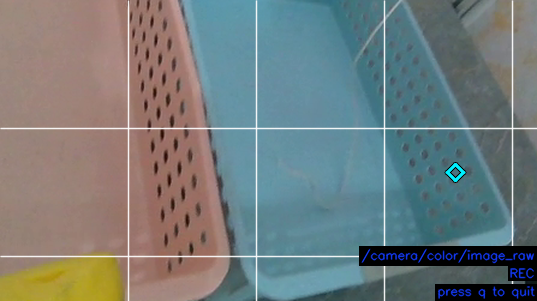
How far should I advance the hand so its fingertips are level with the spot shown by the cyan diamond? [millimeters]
240 millimeters
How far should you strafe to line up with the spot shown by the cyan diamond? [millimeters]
103 millimeters right
